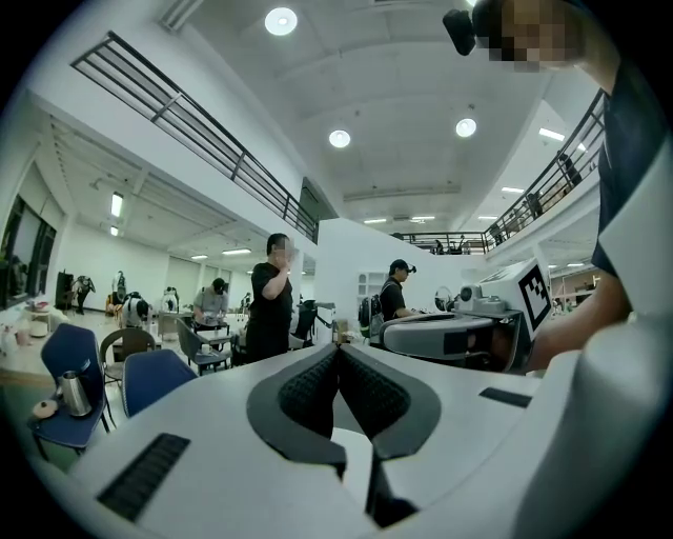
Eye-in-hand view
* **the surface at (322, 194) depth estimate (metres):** 6.09
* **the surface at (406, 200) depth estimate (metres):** 7.53
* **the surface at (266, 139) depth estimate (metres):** 3.24
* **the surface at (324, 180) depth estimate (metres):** 5.87
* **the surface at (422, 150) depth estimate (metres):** 4.63
